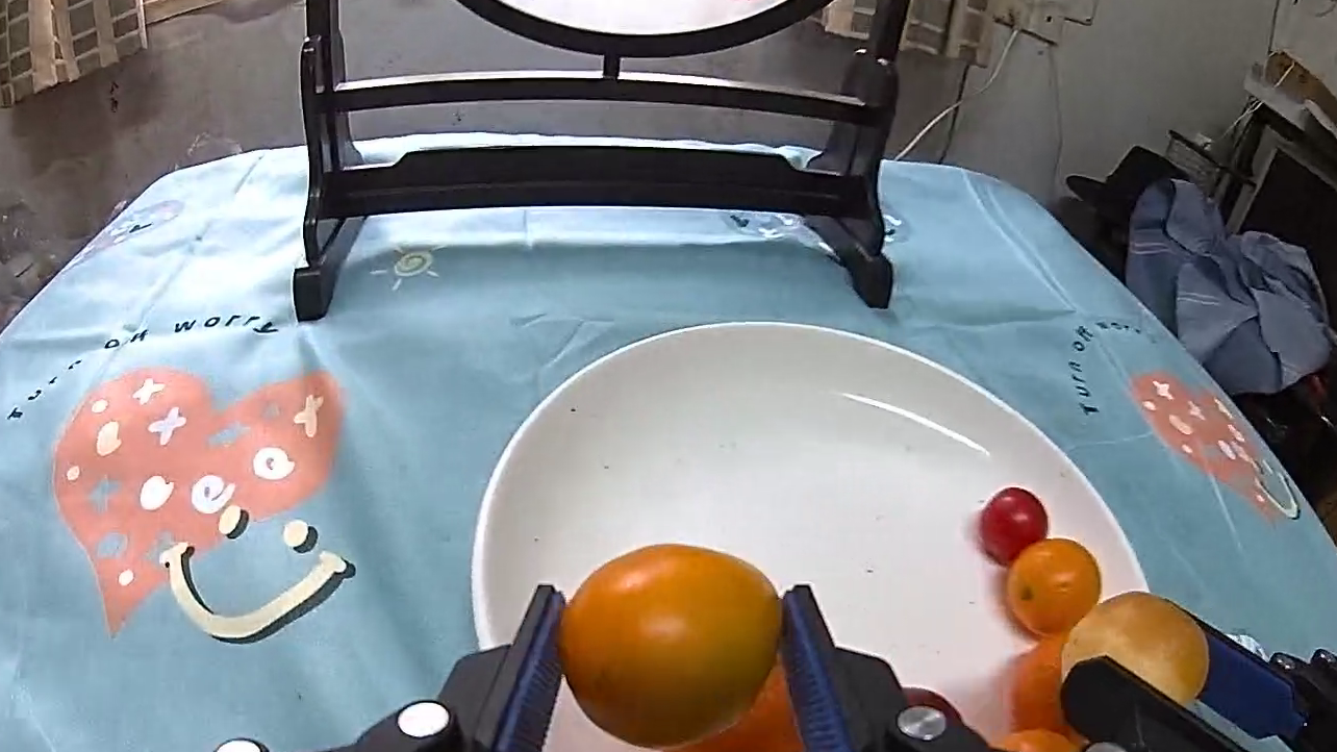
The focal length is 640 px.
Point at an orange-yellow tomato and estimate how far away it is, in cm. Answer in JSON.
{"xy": [667, 642], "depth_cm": 9.7}
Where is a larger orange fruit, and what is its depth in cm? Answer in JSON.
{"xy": [754, 735], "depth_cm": 14.8}
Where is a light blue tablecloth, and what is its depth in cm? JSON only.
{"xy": [150, 662], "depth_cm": 15.8}
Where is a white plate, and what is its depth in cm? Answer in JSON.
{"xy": [775, 423], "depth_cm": 27.7}
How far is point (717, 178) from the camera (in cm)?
38.8
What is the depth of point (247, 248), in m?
0.351
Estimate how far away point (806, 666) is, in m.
0.099
